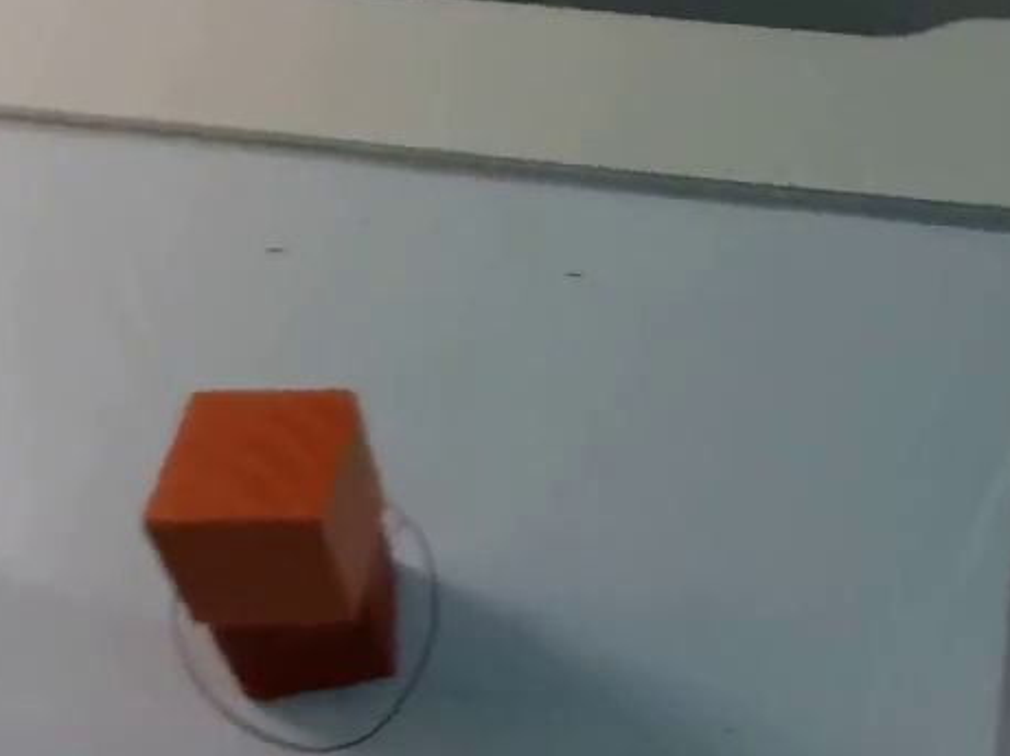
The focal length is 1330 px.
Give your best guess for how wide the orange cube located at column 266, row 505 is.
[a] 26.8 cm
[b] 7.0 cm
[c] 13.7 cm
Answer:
b
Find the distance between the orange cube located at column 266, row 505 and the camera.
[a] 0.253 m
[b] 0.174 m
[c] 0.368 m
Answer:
c
